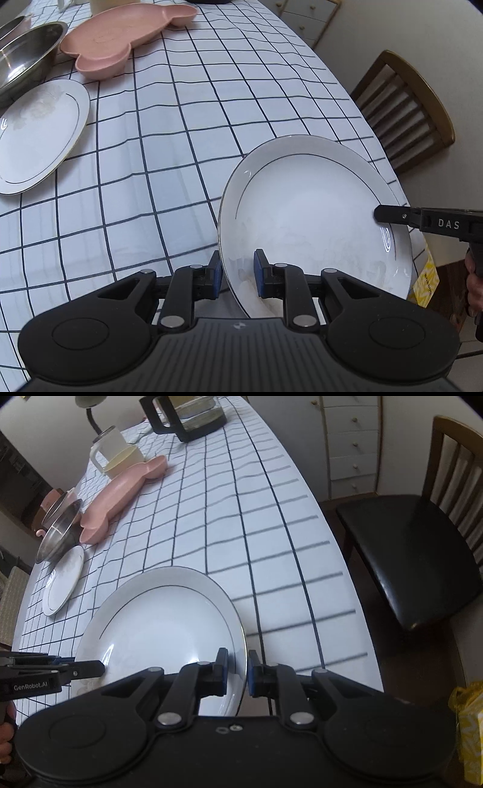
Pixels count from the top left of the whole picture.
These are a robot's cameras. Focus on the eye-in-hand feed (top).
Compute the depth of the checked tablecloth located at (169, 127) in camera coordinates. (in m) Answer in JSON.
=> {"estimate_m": 0.208}
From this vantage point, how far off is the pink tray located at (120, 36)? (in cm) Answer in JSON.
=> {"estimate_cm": 24.6}
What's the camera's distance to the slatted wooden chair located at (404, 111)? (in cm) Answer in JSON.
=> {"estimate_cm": 67.8}
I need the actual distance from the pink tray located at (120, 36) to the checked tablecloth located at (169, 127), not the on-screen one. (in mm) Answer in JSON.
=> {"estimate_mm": 222}
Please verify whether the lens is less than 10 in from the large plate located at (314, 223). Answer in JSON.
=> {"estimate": true}
